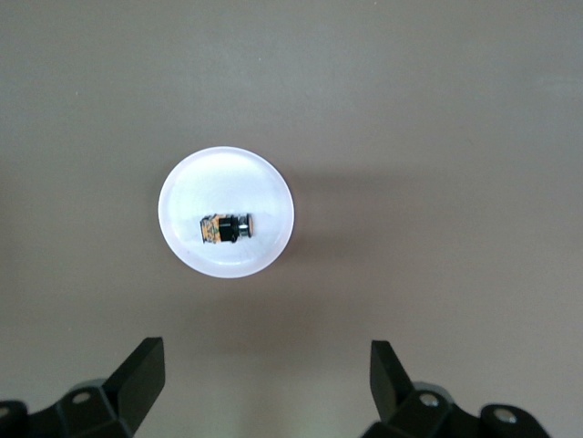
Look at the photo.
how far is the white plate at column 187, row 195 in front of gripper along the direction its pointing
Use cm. Still 33.6 cm.
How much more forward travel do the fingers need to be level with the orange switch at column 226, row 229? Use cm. About 31.5 cm, forward only.
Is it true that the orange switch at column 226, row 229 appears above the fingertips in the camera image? Yes.
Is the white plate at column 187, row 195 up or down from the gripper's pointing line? Move the gripper up.
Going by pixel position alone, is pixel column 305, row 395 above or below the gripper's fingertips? Pixel column 305, row 395 appears below the gripper's fingertips in the picture.
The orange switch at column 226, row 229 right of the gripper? No
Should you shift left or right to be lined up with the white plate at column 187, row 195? Looks like left.
